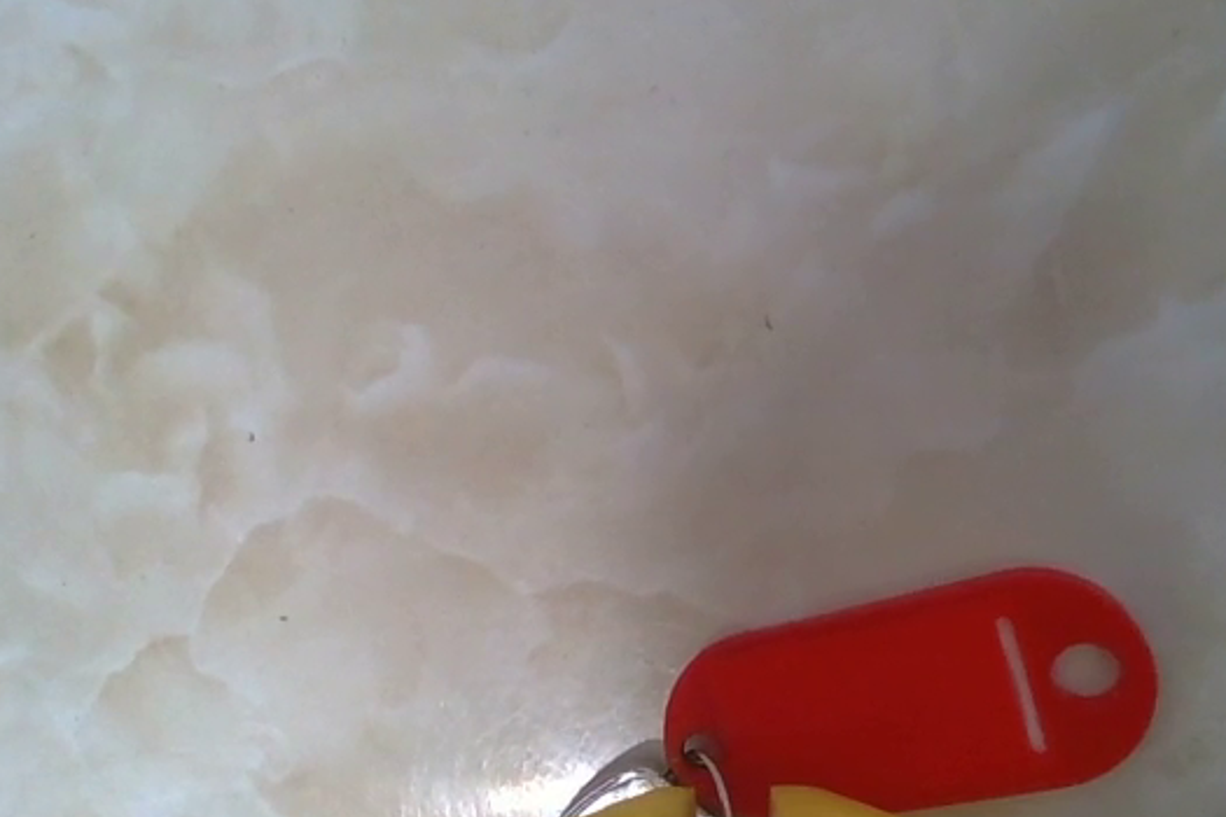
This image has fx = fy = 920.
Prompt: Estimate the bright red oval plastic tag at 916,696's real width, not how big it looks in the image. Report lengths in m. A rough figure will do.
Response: I'd say 0.02 meters.

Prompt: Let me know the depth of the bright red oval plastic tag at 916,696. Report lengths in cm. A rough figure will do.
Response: 9 centimeters.

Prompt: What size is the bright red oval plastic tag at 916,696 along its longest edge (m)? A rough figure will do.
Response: Around 0.05 meters long.

